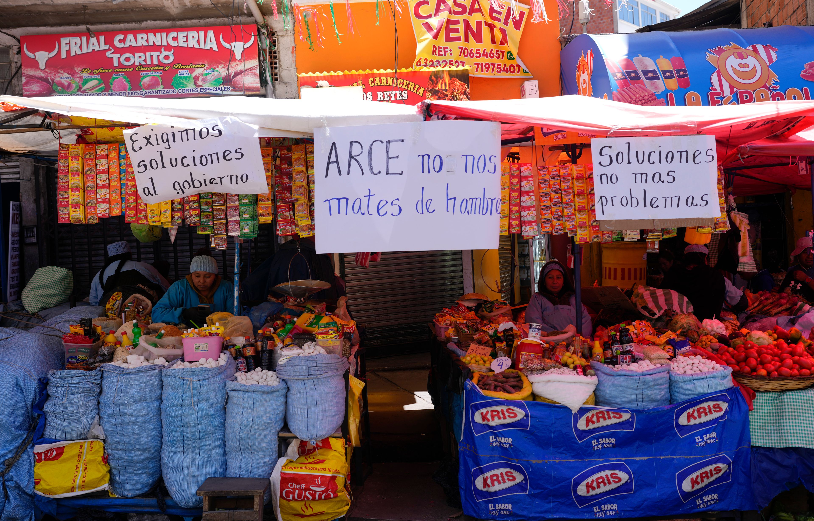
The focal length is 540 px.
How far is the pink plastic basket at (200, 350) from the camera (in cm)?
372.3
